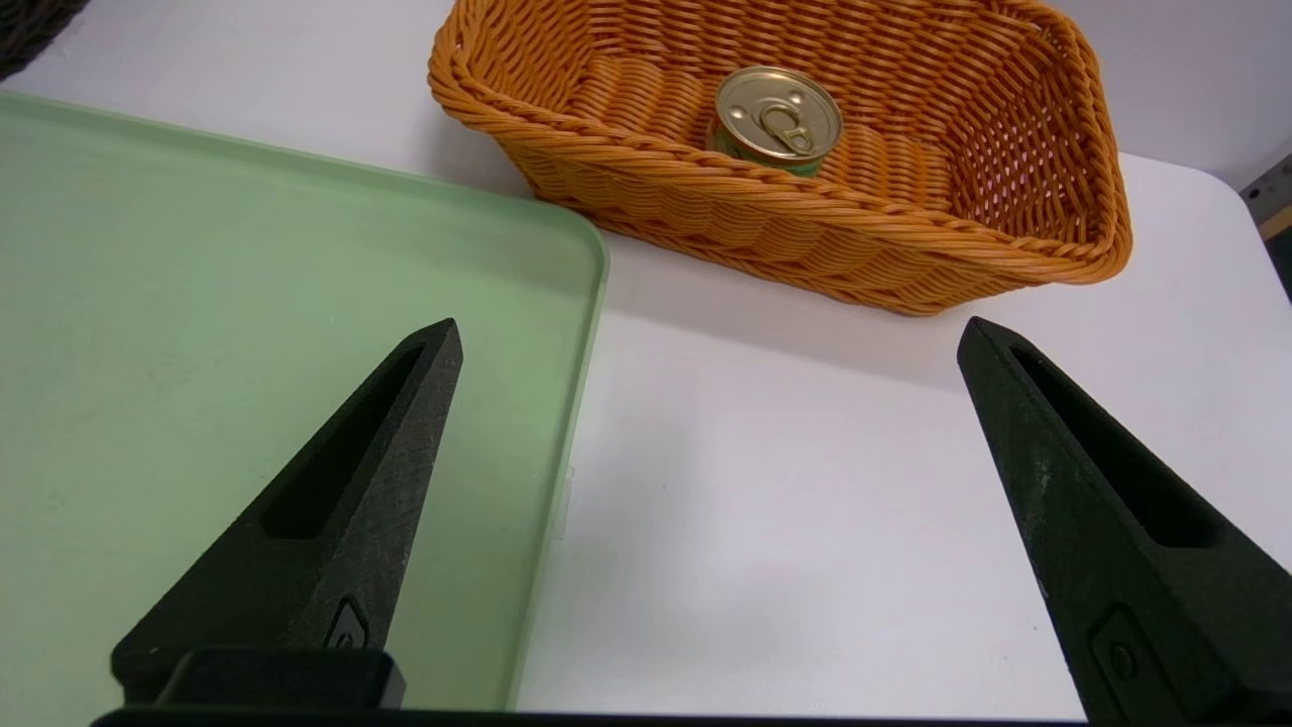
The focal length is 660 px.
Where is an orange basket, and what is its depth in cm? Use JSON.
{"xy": [1006, 114], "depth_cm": 35.9}
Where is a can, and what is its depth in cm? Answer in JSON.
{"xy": [778, 117], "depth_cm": 33.3}
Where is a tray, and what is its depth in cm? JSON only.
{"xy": [226, 266], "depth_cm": 29.6}
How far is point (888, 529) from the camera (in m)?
0.281
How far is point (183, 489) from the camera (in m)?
0.246
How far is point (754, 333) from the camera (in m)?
0.322
